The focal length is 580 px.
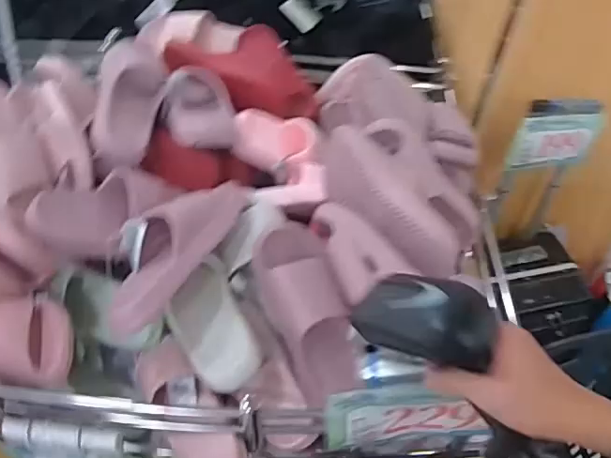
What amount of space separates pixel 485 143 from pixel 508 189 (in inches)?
4.28

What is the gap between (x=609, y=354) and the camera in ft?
3.860

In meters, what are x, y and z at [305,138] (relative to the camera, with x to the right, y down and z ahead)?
(-0.002, -0.145, 0.934)

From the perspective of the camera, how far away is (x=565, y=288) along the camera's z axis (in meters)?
1.220

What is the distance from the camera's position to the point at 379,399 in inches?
21.68

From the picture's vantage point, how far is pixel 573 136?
1024 millimetres

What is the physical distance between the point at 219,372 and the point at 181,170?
323 millimetres

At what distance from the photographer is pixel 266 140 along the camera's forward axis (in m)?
0.908

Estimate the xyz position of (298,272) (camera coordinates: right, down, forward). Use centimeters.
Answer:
(-1.0, 5.1, 68.8)

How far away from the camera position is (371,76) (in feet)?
3.308

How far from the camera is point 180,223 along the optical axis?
66.5 cm

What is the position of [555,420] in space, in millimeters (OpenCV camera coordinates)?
(159, 130, 343)

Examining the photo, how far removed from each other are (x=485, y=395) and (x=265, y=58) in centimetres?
80.6

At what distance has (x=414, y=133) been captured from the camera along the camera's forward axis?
864 millimetres

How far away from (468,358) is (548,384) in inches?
2.33

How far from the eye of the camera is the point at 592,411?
0.337 m
